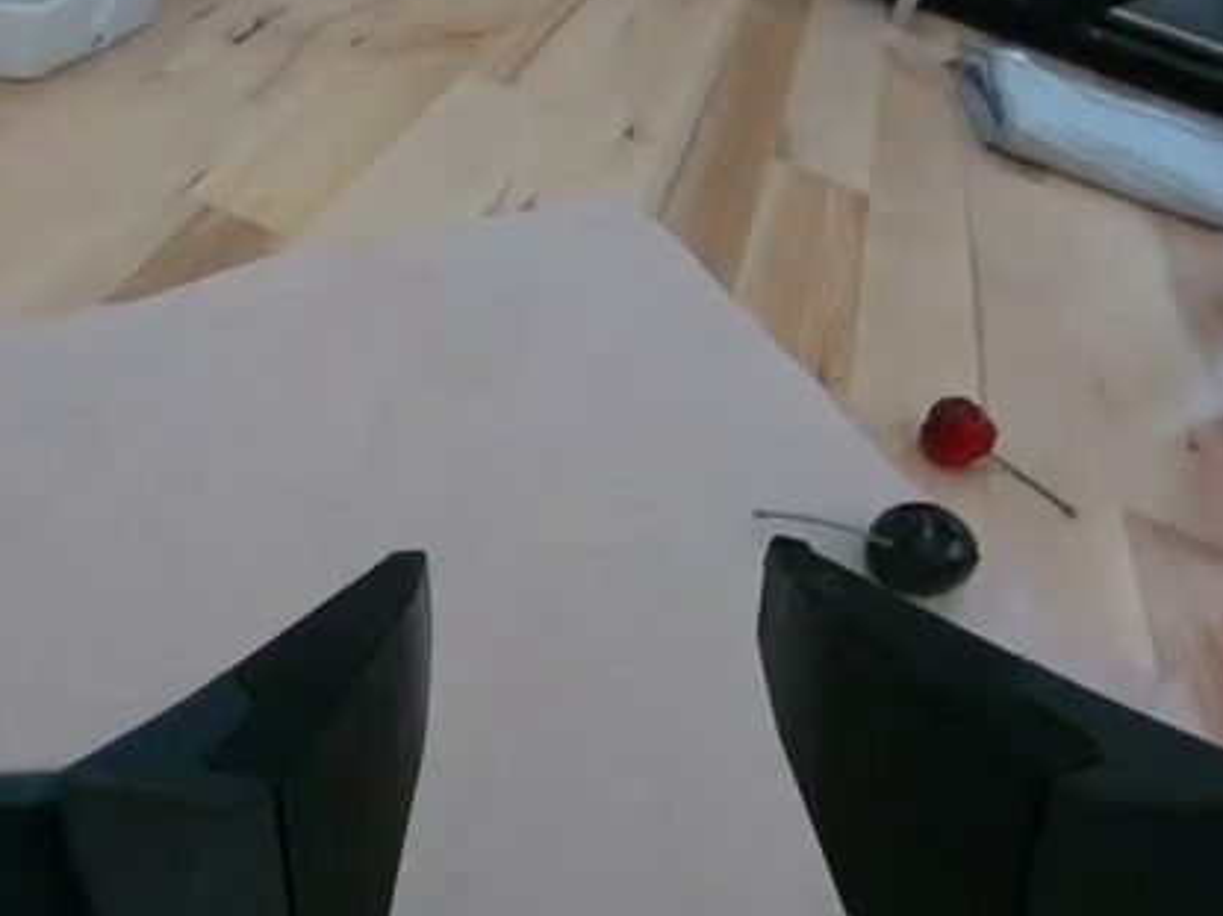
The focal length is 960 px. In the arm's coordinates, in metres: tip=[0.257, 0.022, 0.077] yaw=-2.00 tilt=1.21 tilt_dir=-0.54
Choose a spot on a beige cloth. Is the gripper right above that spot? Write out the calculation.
Beige cloth: pixel (83, 531)
Where the gripper would land: (430, 894)
Offset right in the image ~ -0.079 m
Offset up in the image ~ 0.066 m
Image right, in the arm's axes = (cos(yaw), sin(yaw)) = (cos(-2.00), sin(-2.00)) = (-0.416, -0.909)
Image up, in the arm's axes = (-sin(yaw), cos(yaw)) = (0.909, -0.416)
Move = offset right * image right + offset up * image up = -0.079 * (-0.416, -0.909) + 0.066 * (0.909, -0.416) = (0.093, 0.044) m
Goal = tip + move = (0.257, 0.022) + (0.093, 0.044) = (0.350, 0.066) m
Distance to move = sqrt(0.093**2 + 0.044**2) = 0.103 m
Lined up (within 0.02 m)? 0.103 >= 0.02, so no
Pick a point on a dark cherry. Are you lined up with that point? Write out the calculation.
Dark cherry: pixel (920, 546)
Where the gripper would land: (430, 894)
Offset right in the image ~ 0.113 m
Offset up in the image ~ 0.086 m
Image right, in the arm's axes = (cos(yaw), sin(yaw)) = (cos(-2.00), sin(-2.00)) = (-0.416, -0.909)
Image up, in the arm's axes = (-sin(yaw), cos(yaw)) = (0.909, -0.416)
Move = offset right * image right + offset up * image up = 0.113 * (-0.416, -0.909) + 0.086 * (0.909, -0.416) = (0.031, -0.138) m
Goal = tip + move = (0.257, 0.022) + (0.031, -0.138) = (0.288, -0.116) m
Distance to move = sqrt(0.031**2 + (-0.138)**2) = 0.141 m
Lined up (within 0.02 m)? 0.141 >= 0.02, so no
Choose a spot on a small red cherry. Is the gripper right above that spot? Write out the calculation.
Small red cherry: pixel (962, 434)
Where the gripper would land: (430, 894)
Offset right in the image ~ 0.147 m
Offset up in the image ~ 0.138 m
Image right, in the arm's axes = (cos(yaw), sin(yaw)) = (cos(-2.00), sin(-2.00)) = (-0.416, -0.909)
Image up, in the arm's axes = (-sin(yaw), cos(yaw)) = (0.909, -0.416)
Move = offset right * image right + offset up * image up = 0.147 * (-0.416, -0.909) + 0.138 * (0.909, -0.416) = (0.064, -0.191) m
Goal = tip + move = (0.257, 0.022) + (0.064, -0.191) = (0.321, -0.169) m
Distance to move = sqrt(0.064**2 + (-0.191)**2) = 0.201 m
Lined up (within 0.02 m)? 0.201 >= 0.02, so no
